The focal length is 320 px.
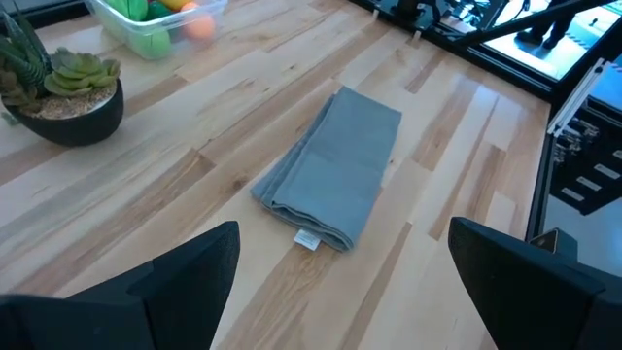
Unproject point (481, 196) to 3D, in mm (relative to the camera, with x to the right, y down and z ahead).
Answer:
(233, 26, 437)

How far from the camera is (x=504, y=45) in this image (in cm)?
71.4

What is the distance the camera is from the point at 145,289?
0.06m

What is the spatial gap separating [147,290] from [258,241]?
10.80 inches

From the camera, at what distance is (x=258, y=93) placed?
1.543ft

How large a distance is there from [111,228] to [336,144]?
0.883ft

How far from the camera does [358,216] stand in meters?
0.36

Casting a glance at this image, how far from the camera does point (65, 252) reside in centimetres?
28.5

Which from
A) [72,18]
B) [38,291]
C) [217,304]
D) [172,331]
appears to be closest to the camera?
[172,331]

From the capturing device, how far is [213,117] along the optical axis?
424 millimetres

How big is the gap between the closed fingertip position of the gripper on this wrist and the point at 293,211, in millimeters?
224

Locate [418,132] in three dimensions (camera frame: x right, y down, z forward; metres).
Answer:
(0.163, -0.072, 0.493)

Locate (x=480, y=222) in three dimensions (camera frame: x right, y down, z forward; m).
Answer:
(0.218, 0.057, 0.409)

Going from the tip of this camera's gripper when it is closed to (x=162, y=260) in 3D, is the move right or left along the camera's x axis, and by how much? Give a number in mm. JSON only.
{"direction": "left", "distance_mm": 47}

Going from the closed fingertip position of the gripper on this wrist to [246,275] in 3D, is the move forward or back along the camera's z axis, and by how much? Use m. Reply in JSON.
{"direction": "forward", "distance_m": 0.197}

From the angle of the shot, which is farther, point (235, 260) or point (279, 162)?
point (279, 162)

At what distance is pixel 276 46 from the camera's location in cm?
55.8

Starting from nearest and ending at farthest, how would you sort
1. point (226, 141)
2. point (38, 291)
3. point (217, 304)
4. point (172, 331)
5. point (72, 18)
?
point (172, 331), point (217, 304), point (38, 291), point (226, 141), point (72, 18)

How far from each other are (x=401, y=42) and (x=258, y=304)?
598 mm

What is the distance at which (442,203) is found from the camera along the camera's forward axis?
415 millimetres

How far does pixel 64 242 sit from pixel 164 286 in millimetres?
304

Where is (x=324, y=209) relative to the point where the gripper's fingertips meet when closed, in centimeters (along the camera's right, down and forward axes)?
(0.1, 1.5, 23.2)

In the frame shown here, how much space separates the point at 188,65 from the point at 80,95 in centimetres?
19.0

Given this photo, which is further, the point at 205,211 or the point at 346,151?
the point at 346,151

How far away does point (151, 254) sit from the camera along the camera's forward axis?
300 mm

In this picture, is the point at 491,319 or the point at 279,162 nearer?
the point at 491,319

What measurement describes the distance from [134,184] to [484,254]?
351mm
